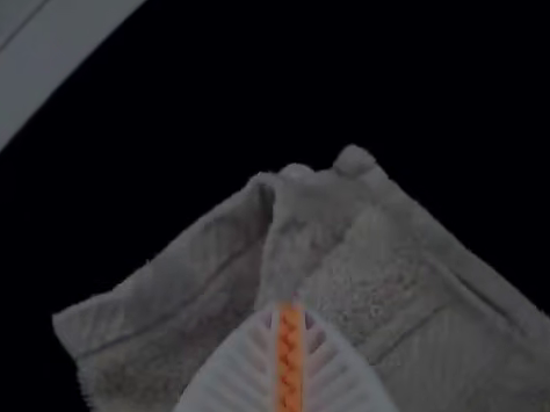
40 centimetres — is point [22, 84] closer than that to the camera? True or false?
False.
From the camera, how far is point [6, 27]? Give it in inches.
It's 24.5 inches away.
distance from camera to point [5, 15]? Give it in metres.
That's 0.656 metres.
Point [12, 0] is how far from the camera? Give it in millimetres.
Point [12, 0] sits about 676 millimetres away.
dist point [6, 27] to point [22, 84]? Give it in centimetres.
~18.1 centimetres
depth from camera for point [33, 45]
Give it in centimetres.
Roughly 53.5 centimetres.
